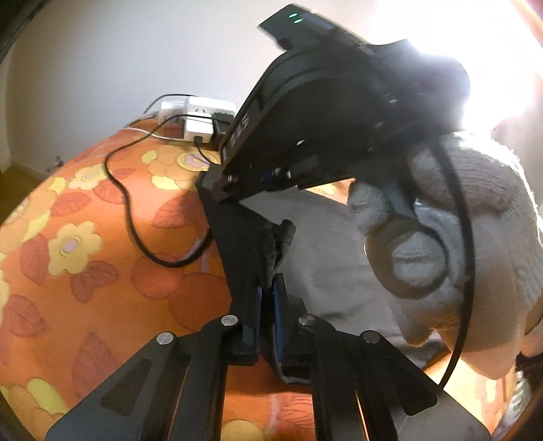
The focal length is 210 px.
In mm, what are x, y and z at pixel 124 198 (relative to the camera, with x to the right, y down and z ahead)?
(-155, -30, 188)

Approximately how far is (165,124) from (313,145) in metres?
0.355

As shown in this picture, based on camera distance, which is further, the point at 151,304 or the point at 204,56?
the point at 204,56

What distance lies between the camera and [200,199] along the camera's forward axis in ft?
0.710

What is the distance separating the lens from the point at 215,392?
4.3cm

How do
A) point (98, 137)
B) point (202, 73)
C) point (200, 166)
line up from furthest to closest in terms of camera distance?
point (98, 137)
point (202, 73)
point (200, 166)

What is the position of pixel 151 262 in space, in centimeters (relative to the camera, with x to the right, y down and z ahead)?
(-9.3, 3.0, 14.9)

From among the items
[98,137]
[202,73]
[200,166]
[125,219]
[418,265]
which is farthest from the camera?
[98,137]

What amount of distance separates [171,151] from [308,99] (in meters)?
0.282

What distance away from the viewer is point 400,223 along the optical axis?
83mm

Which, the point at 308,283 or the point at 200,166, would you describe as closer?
the point at 308,283

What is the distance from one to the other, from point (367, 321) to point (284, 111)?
0.180 m

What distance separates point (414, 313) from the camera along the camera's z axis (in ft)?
0.257

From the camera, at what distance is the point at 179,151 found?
0.962 ft

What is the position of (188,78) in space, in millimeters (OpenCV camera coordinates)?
(-164, -306, 331)

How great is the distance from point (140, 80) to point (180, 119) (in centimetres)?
19.4

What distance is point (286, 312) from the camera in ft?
0.277

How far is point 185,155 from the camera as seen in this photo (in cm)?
28.9

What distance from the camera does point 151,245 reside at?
16.1 cm

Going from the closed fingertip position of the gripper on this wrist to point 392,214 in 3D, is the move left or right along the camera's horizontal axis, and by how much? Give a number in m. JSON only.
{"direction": "right", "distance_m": 0.060}

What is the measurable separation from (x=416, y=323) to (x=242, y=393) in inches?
4.29

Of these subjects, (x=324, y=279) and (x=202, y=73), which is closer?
(x=324, y=279)

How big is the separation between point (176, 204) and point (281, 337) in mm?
181

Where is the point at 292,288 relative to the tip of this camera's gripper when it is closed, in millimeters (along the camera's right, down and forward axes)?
(21, 16, 35)

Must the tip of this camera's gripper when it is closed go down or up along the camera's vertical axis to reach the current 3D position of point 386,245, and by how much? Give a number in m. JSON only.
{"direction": "up", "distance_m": 0.026}

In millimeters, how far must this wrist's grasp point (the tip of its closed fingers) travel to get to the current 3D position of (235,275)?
29

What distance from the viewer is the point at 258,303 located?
0.092 m
